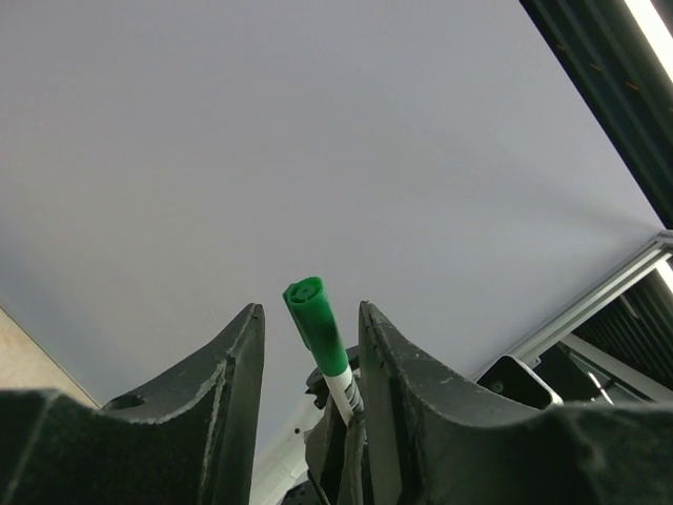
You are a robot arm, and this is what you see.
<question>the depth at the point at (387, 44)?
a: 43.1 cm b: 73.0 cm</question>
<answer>b</answer>
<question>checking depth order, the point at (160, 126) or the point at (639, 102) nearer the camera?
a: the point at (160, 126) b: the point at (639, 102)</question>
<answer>a</answer>
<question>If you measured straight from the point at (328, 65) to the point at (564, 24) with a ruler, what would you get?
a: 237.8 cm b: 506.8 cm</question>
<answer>a</answer>
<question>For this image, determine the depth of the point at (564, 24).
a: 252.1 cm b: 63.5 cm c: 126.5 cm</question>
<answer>a</answer>
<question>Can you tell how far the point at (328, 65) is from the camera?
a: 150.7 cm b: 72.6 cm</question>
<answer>b</answer>
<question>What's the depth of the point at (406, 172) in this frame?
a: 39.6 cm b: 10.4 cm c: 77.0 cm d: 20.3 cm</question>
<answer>c</answer>
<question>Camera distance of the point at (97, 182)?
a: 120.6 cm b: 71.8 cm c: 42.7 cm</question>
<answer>b</answer>
